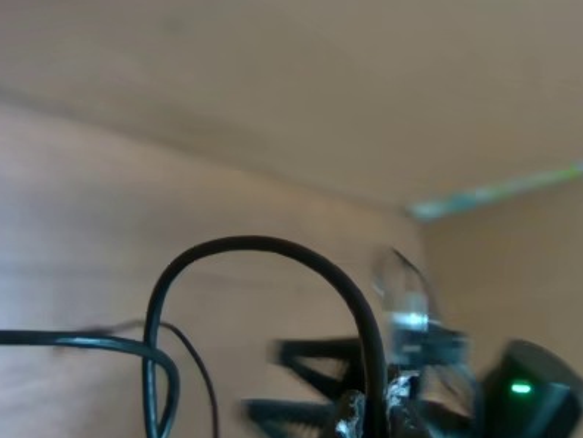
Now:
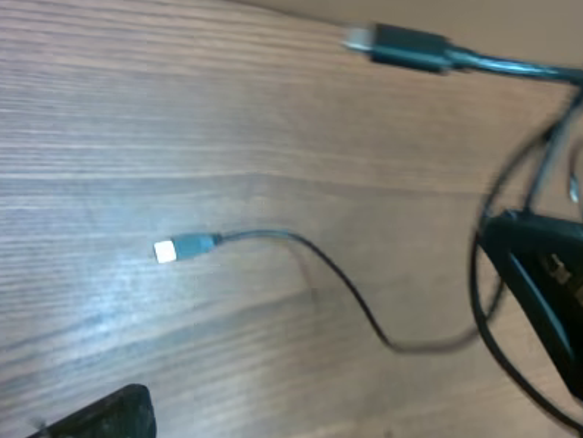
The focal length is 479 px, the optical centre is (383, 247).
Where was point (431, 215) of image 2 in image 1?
[277, 300]
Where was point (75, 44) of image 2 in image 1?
[27, 160]
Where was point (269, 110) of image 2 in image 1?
[165, 217]
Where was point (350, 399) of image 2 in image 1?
out of view
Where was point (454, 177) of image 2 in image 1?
[295, 272]
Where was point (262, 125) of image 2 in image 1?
[159, 228]
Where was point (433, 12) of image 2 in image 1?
[289, 159]
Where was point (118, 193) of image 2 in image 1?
[48, 273]
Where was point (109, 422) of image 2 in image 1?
on the gripper
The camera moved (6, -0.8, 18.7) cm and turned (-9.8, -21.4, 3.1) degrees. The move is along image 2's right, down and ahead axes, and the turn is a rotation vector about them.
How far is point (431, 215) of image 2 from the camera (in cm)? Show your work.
Match in image 1: (277, 300)
Lens distortion: small
Without the rotation = (277, 300) rotated by (9.8, 21.4, -3.1) degrees = (459, 217)
Parallax in x = 459 - 431 = 28 px
Pixels from centre = 459 - 383 = 76 px
Depth = (focal length * move right - pixels from centre * move ahead) / parallax = (479 * 6 - 76 * 18.7) / 28 = (2874 - 1421.2) / 28 = 1452.8 / 28 = 51.9 cm
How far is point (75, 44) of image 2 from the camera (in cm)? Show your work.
Match in image 1: (27, 160)
Lens distortion: small
Without the rotation = (27, 160) rotated by (9.8, 21.4, -3.1) degrees = (240, 107)
Parallax in x = 240 - 75 = 165 px
Pixels from centre = 240 - 383 = -143 px
Depth = (focal length * move right - pixels from centre * move ahead) / parallax = (479 * 6 - (-143) * 18.7) / 165 = (2874 - (-2674.1)) / 165 = 5548.1 / 165 = 33.6 cm
